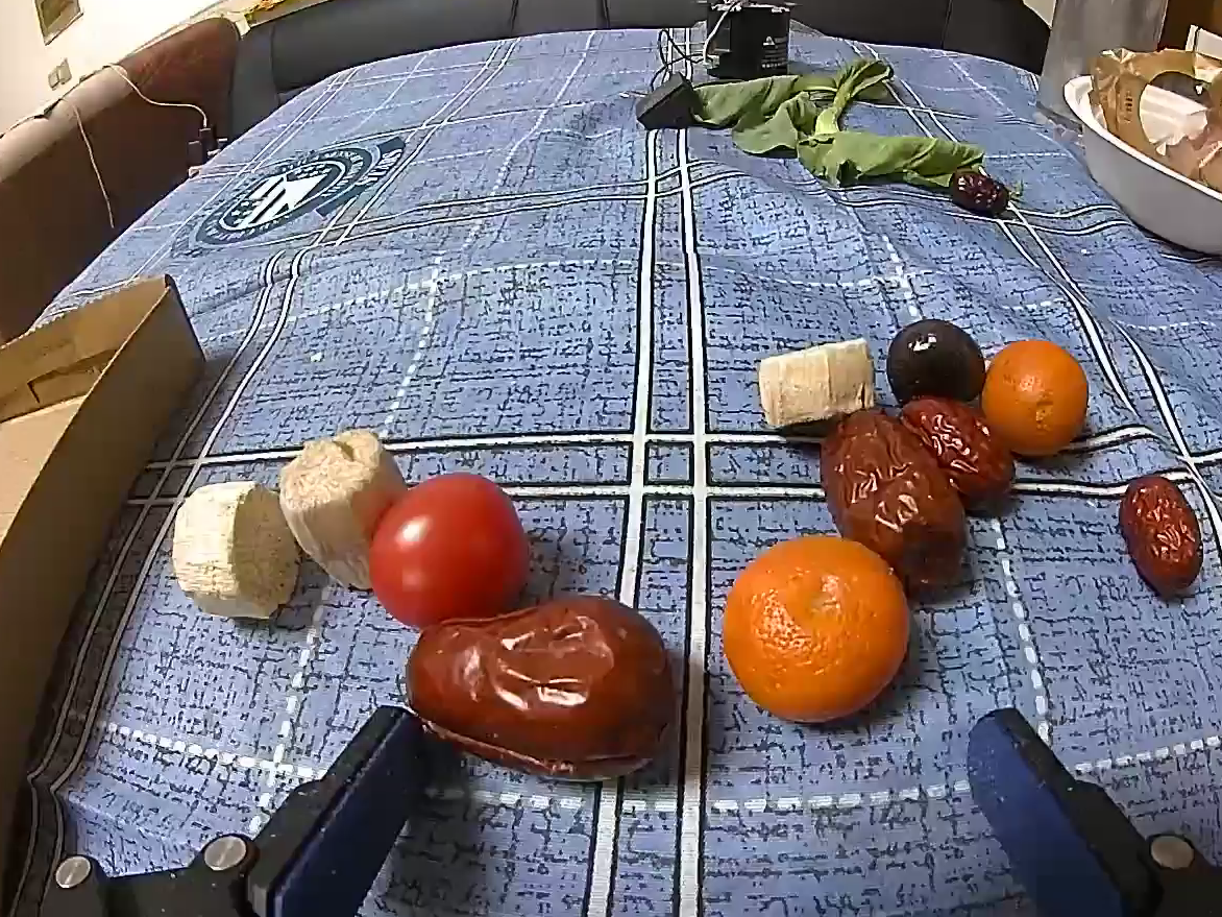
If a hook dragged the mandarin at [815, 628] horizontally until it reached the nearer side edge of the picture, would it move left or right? right
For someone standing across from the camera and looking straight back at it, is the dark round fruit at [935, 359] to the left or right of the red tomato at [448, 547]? left
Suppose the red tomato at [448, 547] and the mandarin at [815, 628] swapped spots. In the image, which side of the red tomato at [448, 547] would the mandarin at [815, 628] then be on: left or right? left
